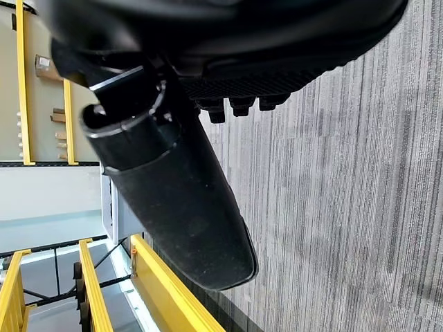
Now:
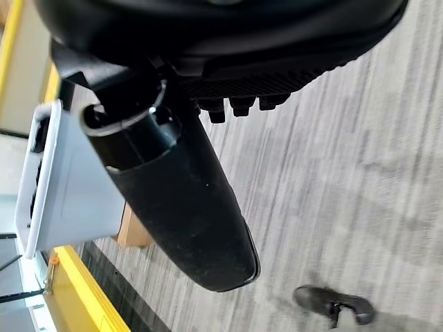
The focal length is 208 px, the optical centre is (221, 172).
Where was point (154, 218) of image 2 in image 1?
on the gripper
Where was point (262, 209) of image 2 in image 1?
[266, 187]
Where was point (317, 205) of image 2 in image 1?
[301, 176]
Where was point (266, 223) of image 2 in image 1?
[270, 198]
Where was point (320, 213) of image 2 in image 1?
[304, 182]
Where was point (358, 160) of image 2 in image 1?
[324, 135]
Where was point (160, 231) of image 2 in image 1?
on the gripper
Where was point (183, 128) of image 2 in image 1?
on the gripper
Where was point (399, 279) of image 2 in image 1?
[362, 222]
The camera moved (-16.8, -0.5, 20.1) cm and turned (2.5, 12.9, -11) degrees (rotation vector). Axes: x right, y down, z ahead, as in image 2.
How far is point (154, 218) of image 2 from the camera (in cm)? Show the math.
In image 1: it moves with the camera, so can't triangulate
Depth ≈ 6.6 cm
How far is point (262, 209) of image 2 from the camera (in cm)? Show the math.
In image 1: (266, 187)
Lens distortion: small
Without the rotation = (266, 187) rotated by (-2.5, -12.9, 11) degrees = (214, 199)
Shift in x = 214 − 262 = -48 px
Pixels from centre = 214 − 221 = -7 px
Depth = (focal length × move right − pixels from centre × move ahead) / shift = (208 × (-16.8) − (-7) × 20.1) / (-48) = (-3494.4 − (-140.7)) / (-48) = -3353.7 / (-48) = 69.9 cm
